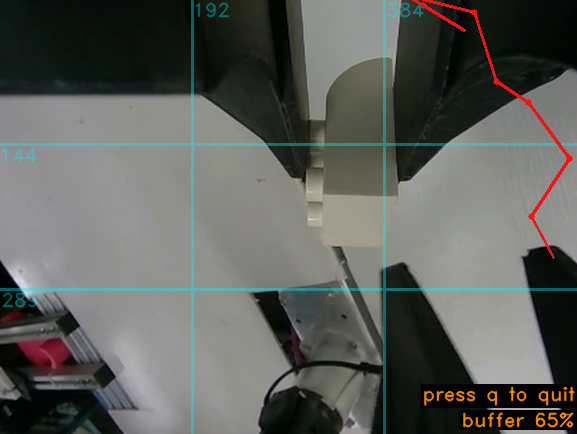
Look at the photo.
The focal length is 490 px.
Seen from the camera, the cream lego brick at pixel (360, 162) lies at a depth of 13 cm.
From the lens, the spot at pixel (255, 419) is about 69 cm away.
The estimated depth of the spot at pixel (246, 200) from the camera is 50 cm.
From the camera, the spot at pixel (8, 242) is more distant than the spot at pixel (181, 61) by 74 cm.
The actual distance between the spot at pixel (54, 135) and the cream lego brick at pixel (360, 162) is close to 56 cm.
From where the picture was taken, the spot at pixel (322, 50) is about 39 cm away.
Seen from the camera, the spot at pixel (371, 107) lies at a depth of 14 cm.
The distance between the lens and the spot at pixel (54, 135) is 60 cm.
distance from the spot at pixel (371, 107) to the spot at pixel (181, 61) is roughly 11 cm
